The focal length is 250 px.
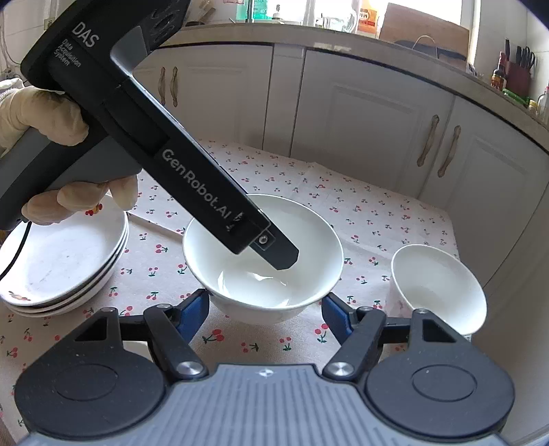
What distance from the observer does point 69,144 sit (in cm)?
8.6

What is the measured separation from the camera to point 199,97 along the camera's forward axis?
0.694m

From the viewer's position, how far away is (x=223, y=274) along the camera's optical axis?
0.170 metres

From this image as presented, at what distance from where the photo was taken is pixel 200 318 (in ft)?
0.389

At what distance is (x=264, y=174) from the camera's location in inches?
16.68

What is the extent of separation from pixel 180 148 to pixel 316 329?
18.5 cm

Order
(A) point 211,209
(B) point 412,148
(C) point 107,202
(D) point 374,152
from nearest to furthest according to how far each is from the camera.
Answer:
(A) point 211,209 → (C) point 107,202 → (B) point 412,148 → (D) point 374,152

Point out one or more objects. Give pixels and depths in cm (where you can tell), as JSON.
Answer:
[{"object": "pale counter", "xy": [343, 45], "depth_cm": 42.4}, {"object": "knife block", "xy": [515, 74]}]

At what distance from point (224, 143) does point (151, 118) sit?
0.475m

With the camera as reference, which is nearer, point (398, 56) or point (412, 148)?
point (398, 56)

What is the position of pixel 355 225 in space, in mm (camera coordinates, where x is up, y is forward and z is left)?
(13, 334, -121)

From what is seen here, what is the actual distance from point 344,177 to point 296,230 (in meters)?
0.304

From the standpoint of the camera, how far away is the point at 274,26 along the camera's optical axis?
17.85 inches

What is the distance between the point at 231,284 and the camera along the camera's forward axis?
0.556 feet

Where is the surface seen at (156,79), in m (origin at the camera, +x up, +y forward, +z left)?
(0.542, 0.709, 0.385)

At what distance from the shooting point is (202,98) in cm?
69.6

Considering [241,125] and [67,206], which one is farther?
[241,125]

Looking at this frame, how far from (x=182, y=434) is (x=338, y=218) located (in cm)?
33.2
